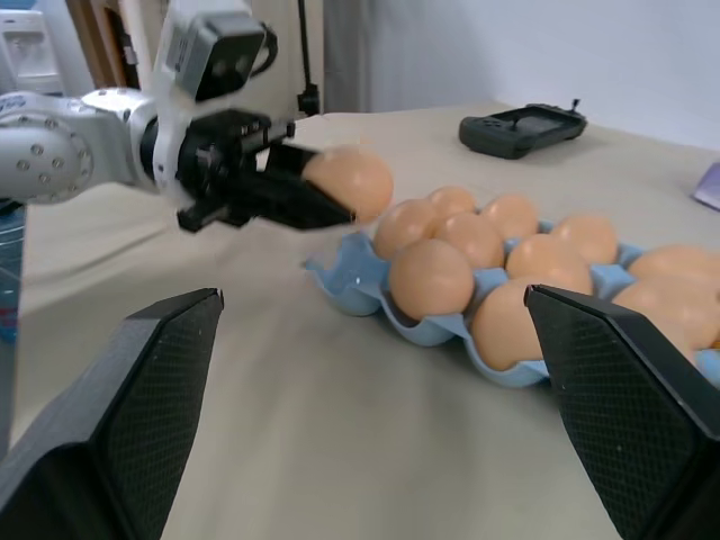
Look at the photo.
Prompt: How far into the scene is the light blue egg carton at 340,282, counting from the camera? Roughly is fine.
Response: The light blue egg carton at 340,282 sits about 10 inches away.

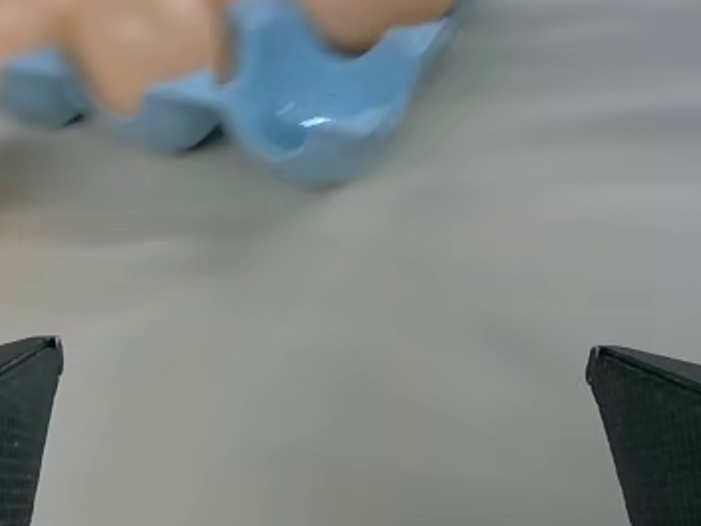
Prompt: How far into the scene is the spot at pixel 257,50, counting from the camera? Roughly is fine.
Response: The spot at pixel 257,50 sits about 8 inches away.

